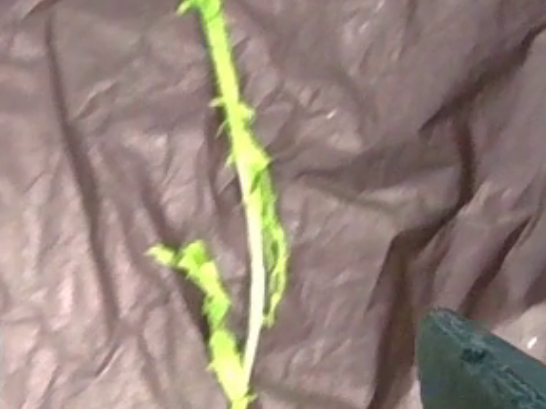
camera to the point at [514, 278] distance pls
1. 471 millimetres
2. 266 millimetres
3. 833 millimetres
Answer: 2.
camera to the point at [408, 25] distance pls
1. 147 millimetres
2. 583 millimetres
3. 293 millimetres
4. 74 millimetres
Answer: 3.
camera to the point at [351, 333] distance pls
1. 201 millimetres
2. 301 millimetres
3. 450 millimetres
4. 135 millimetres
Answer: 2.
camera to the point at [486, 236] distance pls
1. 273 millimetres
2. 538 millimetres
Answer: 1.
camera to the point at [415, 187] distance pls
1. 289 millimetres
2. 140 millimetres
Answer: 1.
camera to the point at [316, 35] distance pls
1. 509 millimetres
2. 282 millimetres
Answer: 2.
